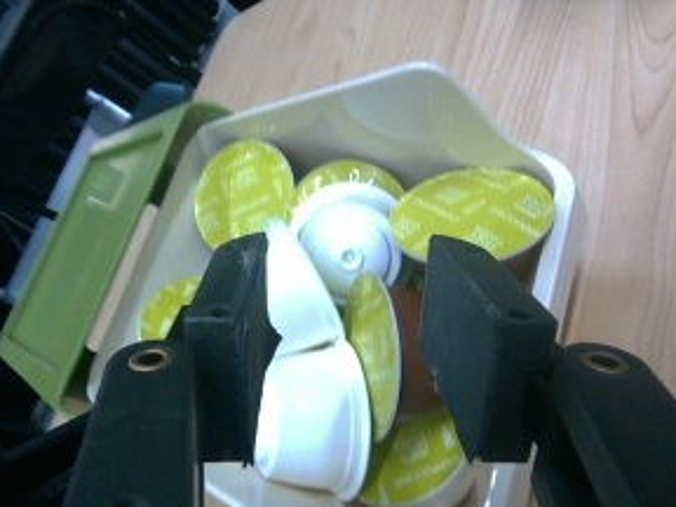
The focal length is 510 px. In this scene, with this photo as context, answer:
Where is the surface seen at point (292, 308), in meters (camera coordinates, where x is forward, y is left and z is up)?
(0.166, 0.015, -0.018)

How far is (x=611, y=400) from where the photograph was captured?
6.4 cm

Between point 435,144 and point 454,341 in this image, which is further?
point 435,144

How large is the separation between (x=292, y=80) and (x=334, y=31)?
0.054 m

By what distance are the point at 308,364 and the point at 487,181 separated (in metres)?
0.089

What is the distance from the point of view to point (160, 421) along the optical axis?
59 millimetres

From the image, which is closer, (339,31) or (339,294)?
(339,294)

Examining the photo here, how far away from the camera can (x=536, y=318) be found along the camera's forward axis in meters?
0.074

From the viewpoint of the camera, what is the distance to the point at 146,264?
0.221 metres

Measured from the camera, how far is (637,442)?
0.189ft

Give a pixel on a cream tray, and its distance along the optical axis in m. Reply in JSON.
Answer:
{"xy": [557, 257], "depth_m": 0.163}

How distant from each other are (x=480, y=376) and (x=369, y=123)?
0.417 ft

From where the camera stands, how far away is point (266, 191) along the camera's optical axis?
0.220 m

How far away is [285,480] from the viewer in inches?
6.09

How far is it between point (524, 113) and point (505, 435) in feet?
0.737

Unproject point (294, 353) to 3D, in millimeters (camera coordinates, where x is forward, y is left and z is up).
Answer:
(169, 15, -33)

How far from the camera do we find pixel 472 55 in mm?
311

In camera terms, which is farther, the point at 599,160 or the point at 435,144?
the point at 599,160
